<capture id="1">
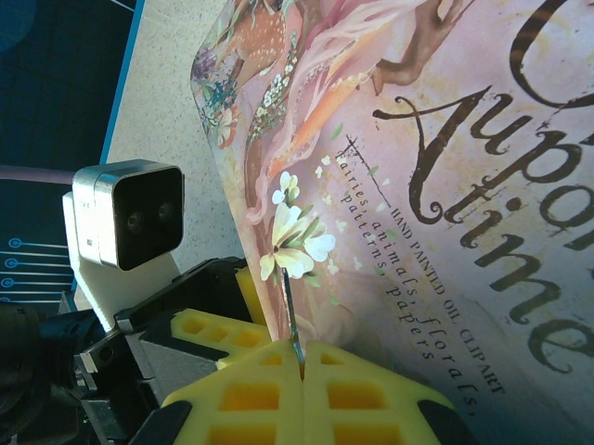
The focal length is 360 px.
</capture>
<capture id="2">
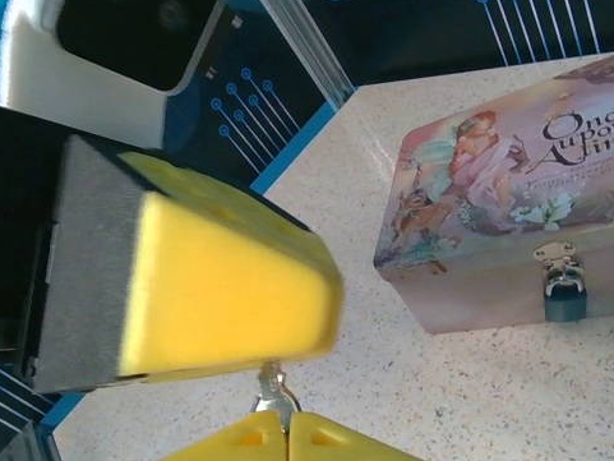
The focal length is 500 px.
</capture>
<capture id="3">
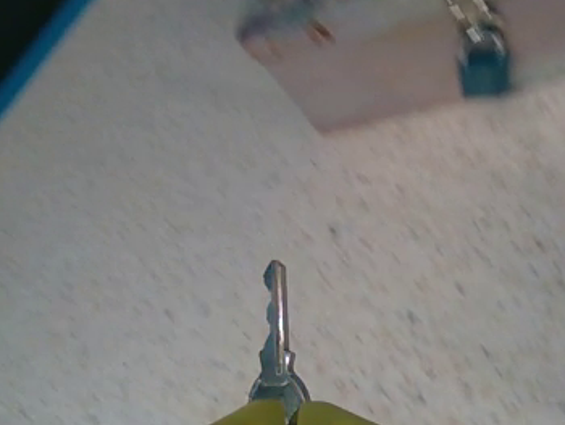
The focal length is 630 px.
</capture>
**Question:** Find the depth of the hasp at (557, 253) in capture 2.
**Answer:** 0.309 m or so.

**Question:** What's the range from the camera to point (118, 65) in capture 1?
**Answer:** Close to 0.619 m.

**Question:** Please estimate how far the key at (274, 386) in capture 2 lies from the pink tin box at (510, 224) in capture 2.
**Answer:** Roughly 0.271 m.

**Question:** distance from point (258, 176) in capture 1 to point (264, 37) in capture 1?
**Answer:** Roughly 0.057 m in a straight line.

